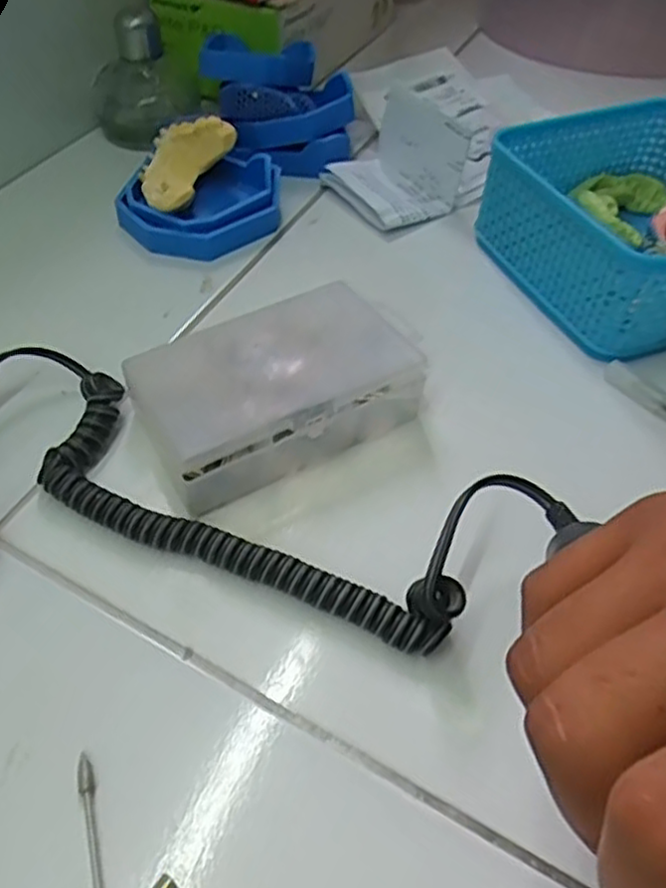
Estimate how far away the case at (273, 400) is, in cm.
31.3
